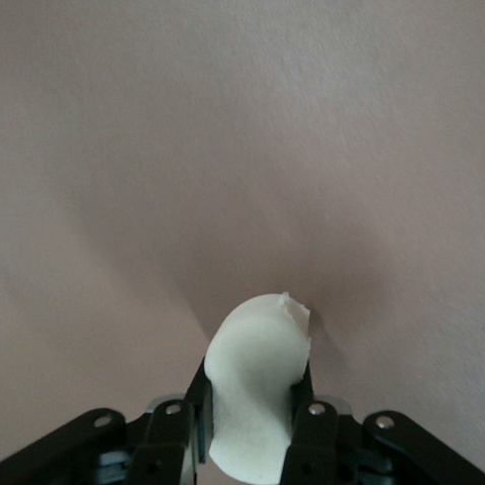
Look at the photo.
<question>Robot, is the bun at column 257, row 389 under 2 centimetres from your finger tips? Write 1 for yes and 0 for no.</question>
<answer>0</answer>
